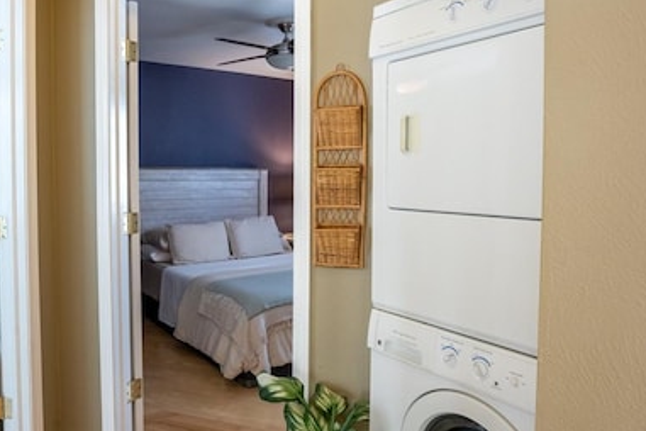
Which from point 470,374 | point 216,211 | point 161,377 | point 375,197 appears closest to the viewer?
point 470,374

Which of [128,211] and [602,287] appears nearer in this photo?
[602,287]

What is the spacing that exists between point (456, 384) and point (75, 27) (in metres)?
1.94

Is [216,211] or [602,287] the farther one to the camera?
[216,211]

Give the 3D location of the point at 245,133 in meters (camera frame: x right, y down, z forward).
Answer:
(-0.98, -1.01, 5.75)

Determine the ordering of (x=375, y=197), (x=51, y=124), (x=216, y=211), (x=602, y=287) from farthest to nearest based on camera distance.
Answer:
(x=216, y=211)
(x=51, y=124)
(x=375, y=197)
(x=602, y=287)

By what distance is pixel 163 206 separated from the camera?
4.76m

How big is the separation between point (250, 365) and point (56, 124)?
187cm

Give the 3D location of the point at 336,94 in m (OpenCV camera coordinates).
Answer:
(0.04, -0.43, 1.73)

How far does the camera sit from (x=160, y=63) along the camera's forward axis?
4.89m

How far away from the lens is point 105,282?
1930mm

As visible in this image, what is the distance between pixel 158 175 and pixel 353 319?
11.5 feet

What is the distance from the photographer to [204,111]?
17.4ft

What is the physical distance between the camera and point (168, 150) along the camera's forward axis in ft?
16.4

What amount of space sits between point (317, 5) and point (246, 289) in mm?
2021

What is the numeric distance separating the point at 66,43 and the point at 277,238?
320 centimetres

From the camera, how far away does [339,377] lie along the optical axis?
72.1 inches

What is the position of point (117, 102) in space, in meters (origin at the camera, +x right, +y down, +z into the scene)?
(-0.88, -0.48, 1.92)

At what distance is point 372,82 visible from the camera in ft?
5.42

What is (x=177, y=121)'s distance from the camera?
16.6 feet

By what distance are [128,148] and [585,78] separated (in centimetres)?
180

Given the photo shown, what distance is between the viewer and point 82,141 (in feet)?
6.31

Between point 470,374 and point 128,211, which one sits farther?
point 128,211
